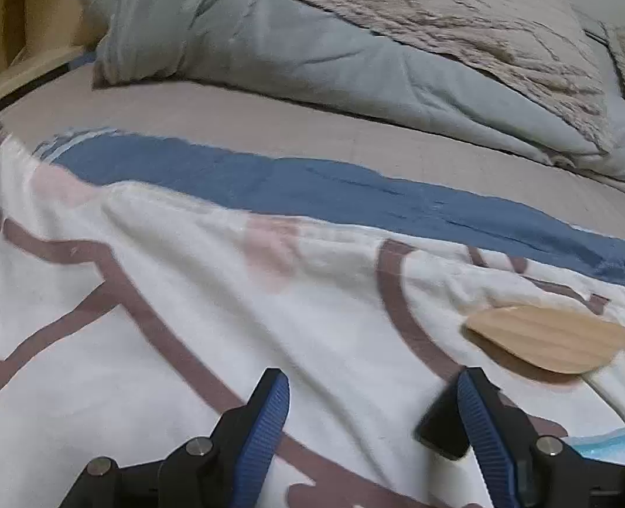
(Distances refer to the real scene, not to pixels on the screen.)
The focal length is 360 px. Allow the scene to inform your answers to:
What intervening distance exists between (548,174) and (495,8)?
0.26 metres

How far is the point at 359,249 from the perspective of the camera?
0.507 feet

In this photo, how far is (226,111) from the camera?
35.1 centimetres

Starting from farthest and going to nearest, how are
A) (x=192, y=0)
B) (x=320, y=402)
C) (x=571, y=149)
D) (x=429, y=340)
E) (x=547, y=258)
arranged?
(x=571, y=149) → (x=192, y=0) → (x=547, y=258) → (x=429, y=340) → (x=320, y=402)

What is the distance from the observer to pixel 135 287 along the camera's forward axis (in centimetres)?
14.1

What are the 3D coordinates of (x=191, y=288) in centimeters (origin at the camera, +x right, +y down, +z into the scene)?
(-5.1, 1.4, 14.5)

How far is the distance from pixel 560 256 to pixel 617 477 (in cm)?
17.7

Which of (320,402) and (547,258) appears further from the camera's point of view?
(547,258)

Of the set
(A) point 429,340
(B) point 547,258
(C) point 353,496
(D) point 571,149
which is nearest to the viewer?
(C) point 353,496

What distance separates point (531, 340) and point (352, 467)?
98 millimetres

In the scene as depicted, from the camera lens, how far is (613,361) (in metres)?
0.13

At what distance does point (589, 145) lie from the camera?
36.7 centimetres

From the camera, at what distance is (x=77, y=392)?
11.2 centimetres

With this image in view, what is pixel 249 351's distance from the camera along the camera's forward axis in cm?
13.2

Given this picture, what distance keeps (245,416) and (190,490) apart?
0.098ft

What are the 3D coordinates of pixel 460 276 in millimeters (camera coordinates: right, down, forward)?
(68, 10, 156)

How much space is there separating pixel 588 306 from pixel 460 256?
0.08 meters

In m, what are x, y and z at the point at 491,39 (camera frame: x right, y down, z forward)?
(0.215, -0.284, 0.362)

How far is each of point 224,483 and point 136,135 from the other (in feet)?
0.88

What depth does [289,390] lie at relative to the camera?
121 millimetres

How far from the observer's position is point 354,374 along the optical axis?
13.1cm

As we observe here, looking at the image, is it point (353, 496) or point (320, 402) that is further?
point (320, 402)

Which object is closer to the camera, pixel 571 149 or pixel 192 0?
pixel 192 0
